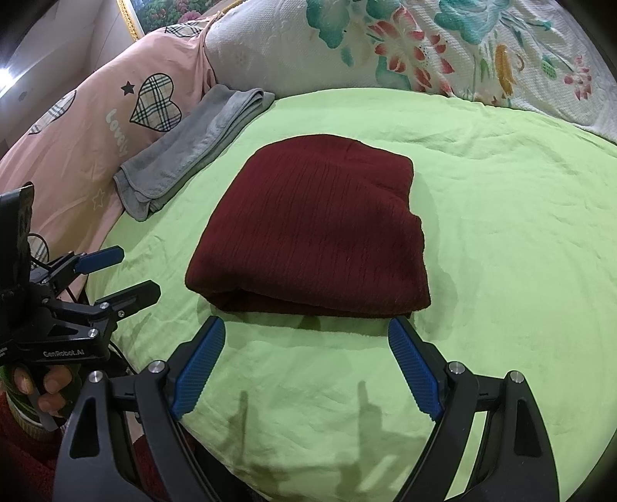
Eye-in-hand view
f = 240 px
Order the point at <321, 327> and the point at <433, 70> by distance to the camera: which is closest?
the point at <321, 327>
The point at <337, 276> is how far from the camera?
about 18.5 centimeters
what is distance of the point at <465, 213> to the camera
about 23.2 centimeters
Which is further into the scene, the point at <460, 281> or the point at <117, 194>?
the point at <117, 194>
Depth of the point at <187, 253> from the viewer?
about 32.7 centimeters
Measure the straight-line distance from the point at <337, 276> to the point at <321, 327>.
about 5.3 centimeters
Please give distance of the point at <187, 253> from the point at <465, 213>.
about 38.0 centimeters
